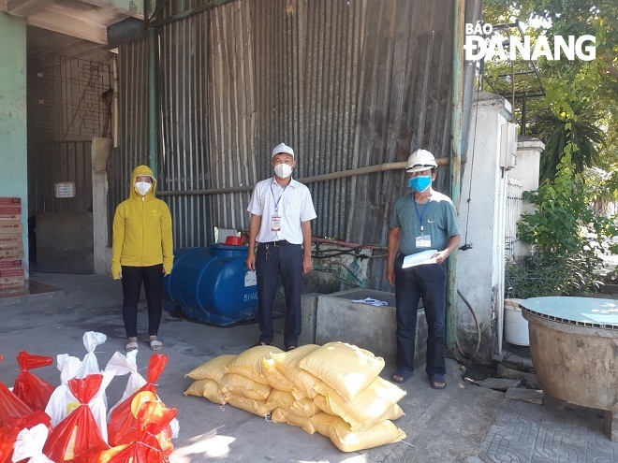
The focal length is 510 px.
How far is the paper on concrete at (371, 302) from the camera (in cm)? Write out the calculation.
Edge pixels: (352, 299), (387, 305)
True size ≈ 32.4 cm
Apparent size = √((387 − 352)² + (305 − 299)²) = 36 px
Depth = focal length × true size / apparent size = 510 × 32.4 / 36 = 459.0 cm
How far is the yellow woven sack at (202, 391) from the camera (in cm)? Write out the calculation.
Edge pixels: (184, 391), (225, 402)
True size ≈ 30.2 cm
Apparent size = √((225 − 184)² + (402 − 391)²) = 42 px
Depth = focal length × true size / apparent size = 510 × 30.2 / 42 = 366.7 cm
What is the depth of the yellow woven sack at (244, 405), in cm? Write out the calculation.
Edge pixels: (224, 399), (270, 410)
True size ≈ 31.5 cm
Apparent size = √((270 − 224)² + (410 − 399)²) = 47 px
Depth = focal length × true size / apparent size = 510 × 31.5 / 47 = 341.8 cm
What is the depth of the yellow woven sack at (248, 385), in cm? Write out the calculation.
Edge pixels: (220, 381), (270, 392)
True size ≈ 35.2 cm
Apparent size = √((270 − 220)² + (392 − 381)²) = 51 px
Depth = focal length × true size / apparent size = 510 × 35.2 / 51 = 352.0 cm
